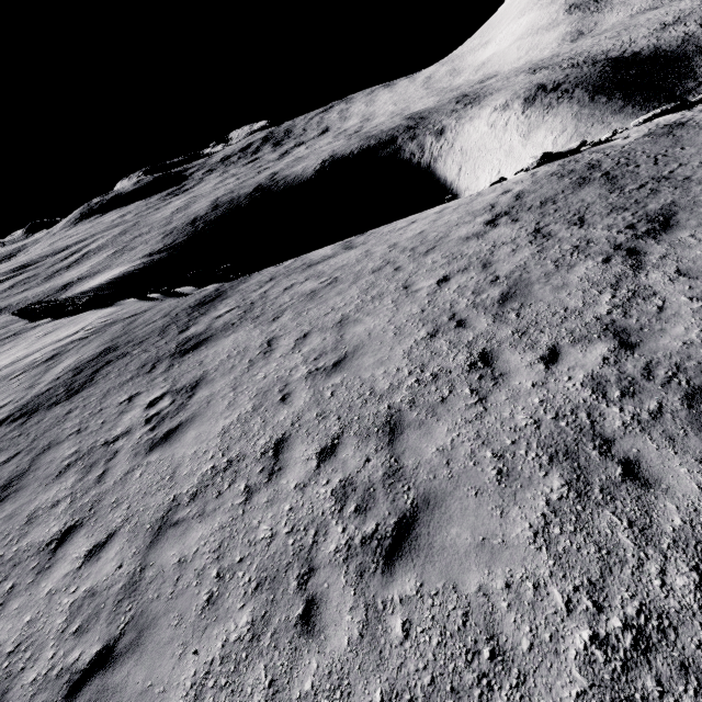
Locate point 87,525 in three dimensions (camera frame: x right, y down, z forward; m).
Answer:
(-4.74, 3.14, 6.31)

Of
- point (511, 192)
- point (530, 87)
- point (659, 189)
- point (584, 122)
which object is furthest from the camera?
point (530, 87)

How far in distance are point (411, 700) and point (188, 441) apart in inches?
232

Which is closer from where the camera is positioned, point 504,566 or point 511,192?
point 504,566

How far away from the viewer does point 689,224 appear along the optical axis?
25.8 ft

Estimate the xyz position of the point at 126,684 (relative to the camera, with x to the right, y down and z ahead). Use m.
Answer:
(-2.58, 3.84, 4.04)

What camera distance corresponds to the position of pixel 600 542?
369 cm

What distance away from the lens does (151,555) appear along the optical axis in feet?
17.6

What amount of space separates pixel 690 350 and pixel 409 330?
4.67 m

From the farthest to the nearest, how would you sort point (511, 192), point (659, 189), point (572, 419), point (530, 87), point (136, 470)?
point (530, 87) → point (511, 192) → point (659, 189) → point (136, 470) → point (572, 419)

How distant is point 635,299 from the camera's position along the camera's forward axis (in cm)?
646

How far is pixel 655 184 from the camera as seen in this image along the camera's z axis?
10023mm

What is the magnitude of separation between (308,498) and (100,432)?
21.8ft

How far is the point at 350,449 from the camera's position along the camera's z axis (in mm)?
5785

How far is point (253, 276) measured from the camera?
15727 mm

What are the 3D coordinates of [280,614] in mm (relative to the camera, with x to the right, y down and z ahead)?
(-830, 3094, 4117)

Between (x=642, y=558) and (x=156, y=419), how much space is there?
29.8 feet

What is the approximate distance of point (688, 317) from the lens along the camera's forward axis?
5.73 metres

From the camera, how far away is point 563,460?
14.8ft

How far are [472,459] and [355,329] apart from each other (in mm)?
4697

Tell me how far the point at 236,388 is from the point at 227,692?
18.4 feet

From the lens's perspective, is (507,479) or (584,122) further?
(584,122)

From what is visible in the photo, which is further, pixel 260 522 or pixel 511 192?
pixel 511 192
